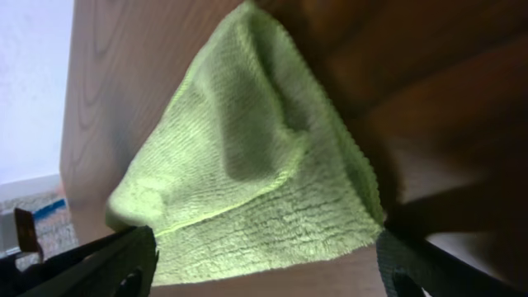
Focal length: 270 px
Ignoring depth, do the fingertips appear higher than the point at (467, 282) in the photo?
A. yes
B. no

A

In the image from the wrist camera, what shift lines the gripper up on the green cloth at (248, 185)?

Left 0.6 centimeters and up 0.6 centimeters.

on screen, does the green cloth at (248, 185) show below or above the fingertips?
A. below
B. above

B

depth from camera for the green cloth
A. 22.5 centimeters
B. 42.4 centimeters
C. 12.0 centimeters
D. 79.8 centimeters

C

